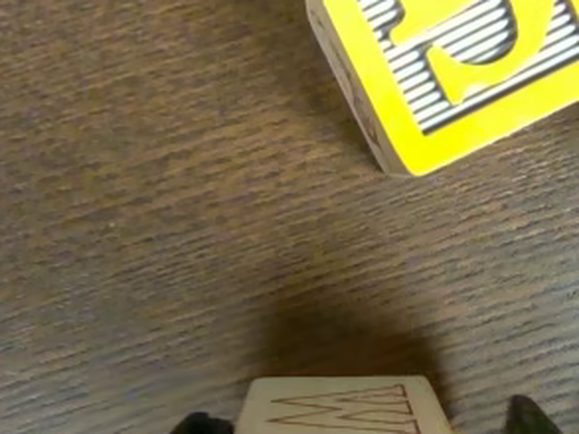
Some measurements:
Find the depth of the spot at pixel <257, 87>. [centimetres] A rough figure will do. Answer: 11 cm from the camera.
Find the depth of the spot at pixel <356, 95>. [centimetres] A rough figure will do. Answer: 9 cm from the camera.
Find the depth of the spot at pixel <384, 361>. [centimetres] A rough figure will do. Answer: 11 cm from the camera.
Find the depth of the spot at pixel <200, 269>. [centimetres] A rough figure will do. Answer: 11 cm from the camera.
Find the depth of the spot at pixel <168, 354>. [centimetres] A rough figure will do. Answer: 11 cm from the camera.
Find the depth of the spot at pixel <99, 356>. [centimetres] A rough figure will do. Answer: 11 cm from the camera.
